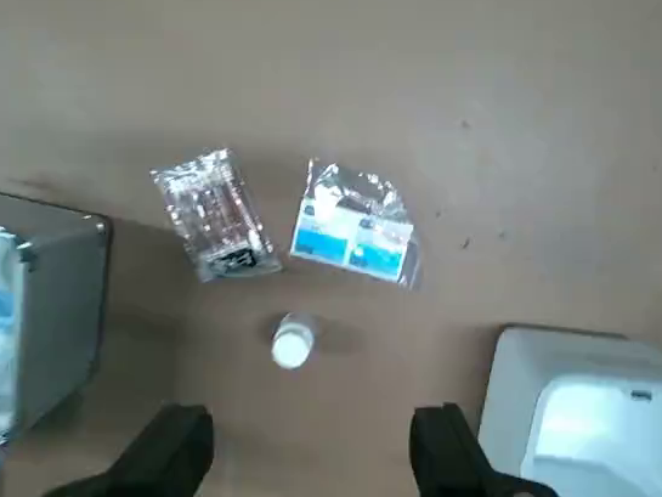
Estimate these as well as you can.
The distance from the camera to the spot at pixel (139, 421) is 46.2 centimetres.
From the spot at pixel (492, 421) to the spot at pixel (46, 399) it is 37.5 centimetres.
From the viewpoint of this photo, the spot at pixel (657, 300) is 41.7 centimetres away.
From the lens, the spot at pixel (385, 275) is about 42.6 centimetres away.
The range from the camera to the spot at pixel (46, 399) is 37.6 centimetres.
